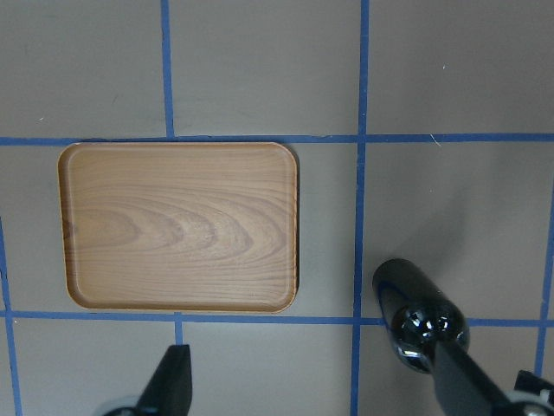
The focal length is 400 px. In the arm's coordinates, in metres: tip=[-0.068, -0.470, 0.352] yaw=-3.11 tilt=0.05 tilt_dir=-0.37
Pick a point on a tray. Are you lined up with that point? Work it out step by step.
Tray: at (174, 225)
Going straight down, the gripper lands at: (304, 227)
Error right in the image ≈ -0.172 m
Error up in the image ≈ 0.005 m
Image right, in the arm's axes = (cos(yaw), sin(yaw)) = (cos(-3.11), sin(-3.11)) = (-1.000, -0.032)
Image up, in the arm's axes = (-sin(yaw), cos(yaw)) = (0.032, -1.000)
Move = error right × image right + error up × image up = -0.172 × (-1.000, -0.032) + 0.005 × (0.032, -1.000) = (0.172, 0.001) m
New position = tip + move = (-0.068, -0.470) + (0.172, 0.001) = (0.104, -0.469) m
Length of the move = √(0.172² + 0.001²) = 0.172 m
Lined up (within 0.02 m)? 0.172 ≥ 0.02, so no
